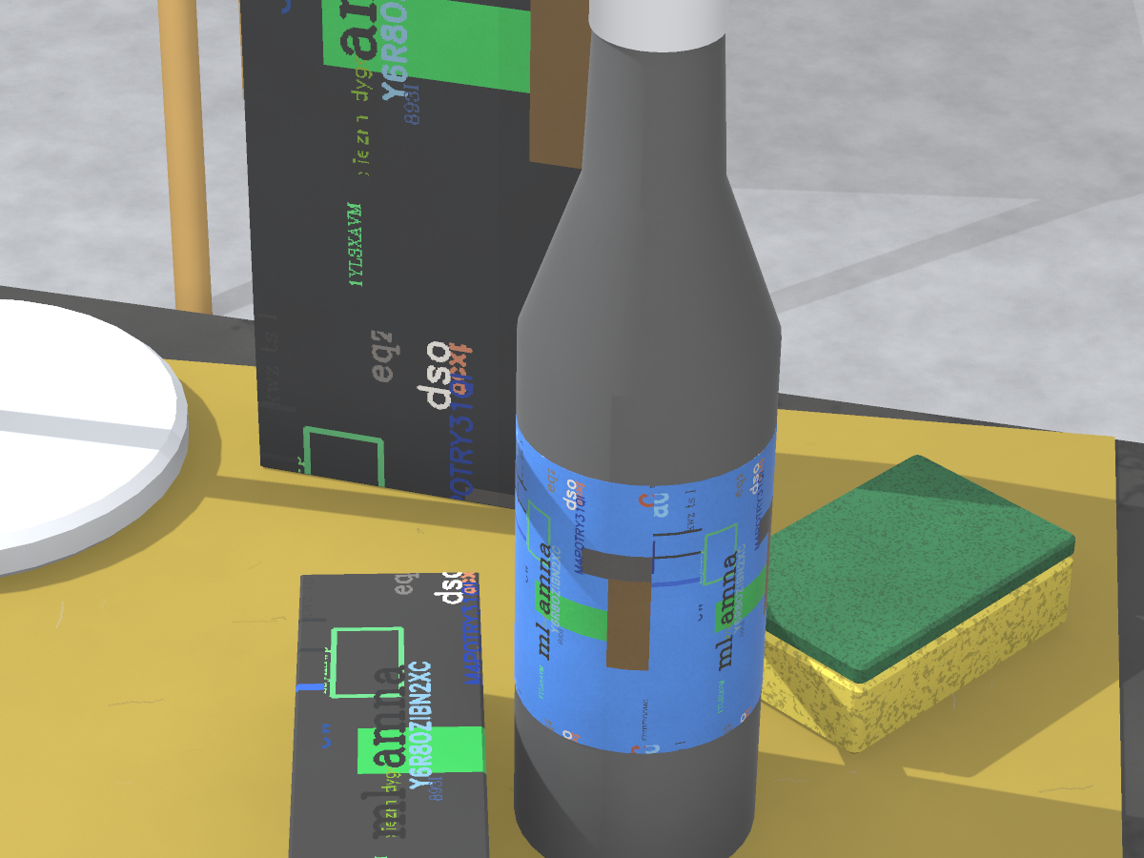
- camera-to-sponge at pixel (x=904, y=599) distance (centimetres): 83.3
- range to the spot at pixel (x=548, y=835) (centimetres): 78.4
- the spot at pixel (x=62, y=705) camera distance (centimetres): 83.7
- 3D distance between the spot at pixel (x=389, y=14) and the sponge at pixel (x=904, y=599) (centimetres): 20.2
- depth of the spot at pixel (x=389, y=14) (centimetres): 84.5
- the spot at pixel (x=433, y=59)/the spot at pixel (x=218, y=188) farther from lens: spot at pixel (x=218, y=188)
